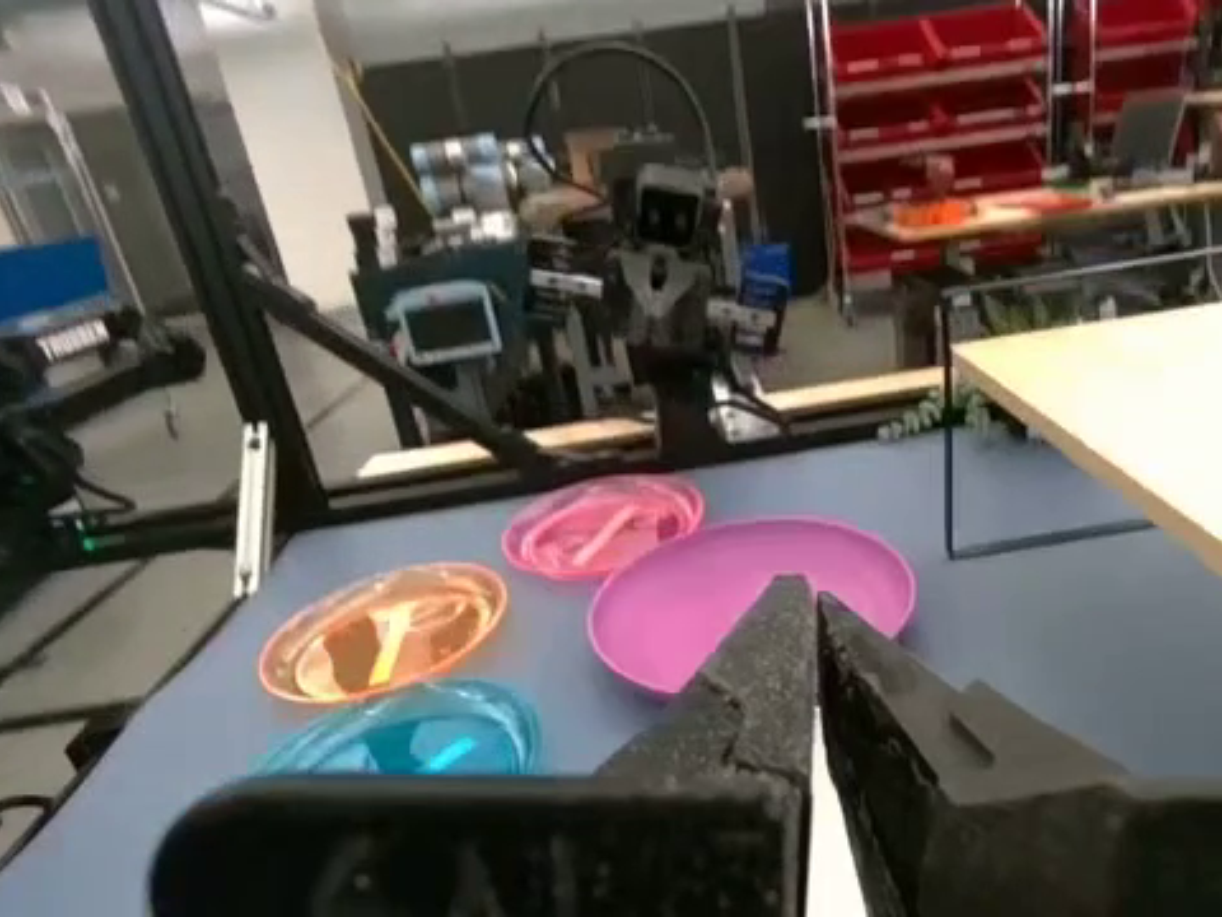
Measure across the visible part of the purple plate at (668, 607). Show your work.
Real span ≈ 19.6 cm
Edge pixels: (590, 636), (898, 556)
Span in pixels = √((898 - 590)² + (636 - 556)²) = 318 px
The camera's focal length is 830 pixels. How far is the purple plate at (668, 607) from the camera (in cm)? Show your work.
Distance = focal length · real span / span in pixels = 830 · 19.6 / 318 = 51.2 cm
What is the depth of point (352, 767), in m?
0.43
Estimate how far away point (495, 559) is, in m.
0.64
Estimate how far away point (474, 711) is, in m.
0.45
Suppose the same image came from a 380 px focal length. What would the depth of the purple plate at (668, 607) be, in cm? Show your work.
Distance = focal length · real span / span in pixels = 380 · 19.6 / 318 = 23.4 cm
